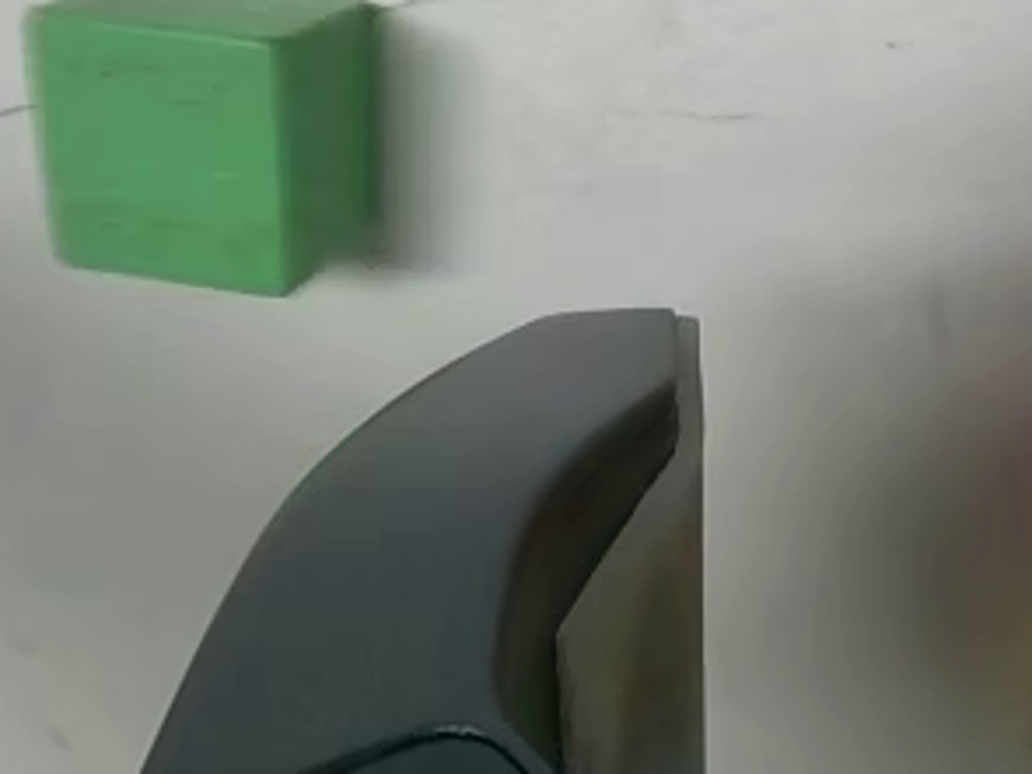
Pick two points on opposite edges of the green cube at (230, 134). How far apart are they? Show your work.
Physical size ≈ 5.3 cm
Edges: (40, 134), (376, 134)
Apparent size = 376 - 40 = 336 px
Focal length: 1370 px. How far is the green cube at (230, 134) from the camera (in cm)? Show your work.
Depth = focal length × physical size / apparent size = 1370 × 5.3 / 336 = 21.6 cm
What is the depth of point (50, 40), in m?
0.201
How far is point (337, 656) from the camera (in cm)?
8.3
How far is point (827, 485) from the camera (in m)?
0.255
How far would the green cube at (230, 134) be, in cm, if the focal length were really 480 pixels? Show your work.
Depth = focal length × physical size / apparent size = 480 × 5.3 / 336 = 7.6 cm
